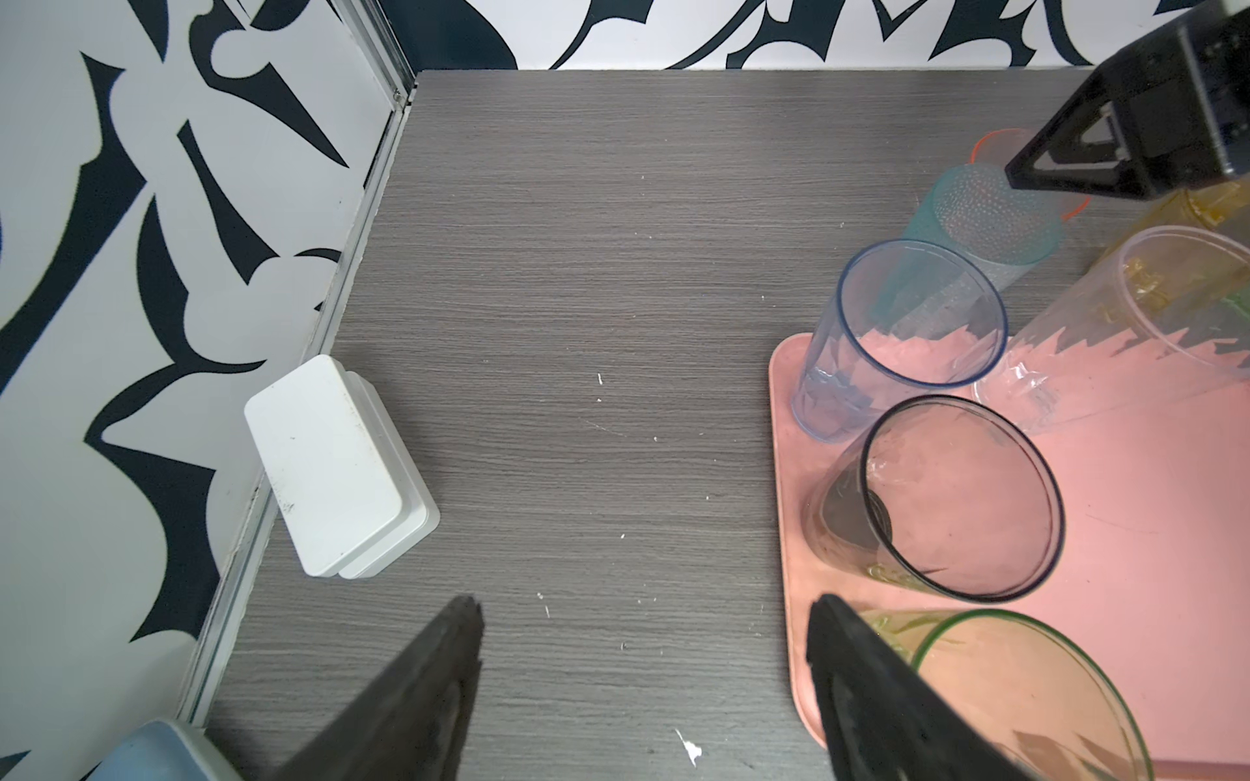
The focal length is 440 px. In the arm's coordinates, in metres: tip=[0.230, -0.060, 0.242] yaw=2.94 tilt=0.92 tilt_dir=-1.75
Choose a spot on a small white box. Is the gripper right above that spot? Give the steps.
Small white box: at (345, 478)
Where the gripper would land: (648, 610)
Gap right in the image ≈ -0.200 m
Gap up in the image ≈ 0.076 m
Image right, in the arm's axes = (cos(yaw), sin(yaw)) = (cos(2.94), sin(2.94)) = (-0.980, 0.200)
Image up, in the arm's axes = (-sin(yaw), cos(yaw)) = (-0.200, -0.980)
Move = gap right × image right + gap up × image up = -0.200 × (-0.980, 0.200) + 0.076 × (-0.200, -0.980) = (0.181, -0.114) m
Target = tip + move = (0.230, -0.060) + (0.181, -0.114) = (0.411, -0.174) m
Distance to move = √(0.181² + (-0.114)²) = 0.214 m
Lined up (within 0.02 m)? 0.214 ≥ 0.02, so no
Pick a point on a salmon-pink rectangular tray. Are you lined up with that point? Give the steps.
Salmon-pink rectangular tray: at (1143, 592)
Where the gripper would land: (648, 610)
Gap right in the image ≈ 0.337 m
Gap up in the image ≈ 0.005 m
Image right, in the arm's axes = (cos(yaw), sin(yaw)) = (cos(2.94), sin(2.94)) = (-0.980, 0.200)
Image up, in the arm's axes = (-sin(yaw), cos(yaw)) = (-0.200, -0.980)
Move = gap right × image right + gap up × image up = 0.337 × (-0.980, 0.200) + 0.005 × (-0.200, -0.980) = (-0.331, 0.062) m
Target = tip + move = (0.230, -0.060) + (-0.331, 0.062) = (-0.101, 0.002) m
Distance to move = √((-0.331)² + 0.062²) = 0.337 m
Lined up (within 0.02 m)? 0.337 ≥ 0.02, so no
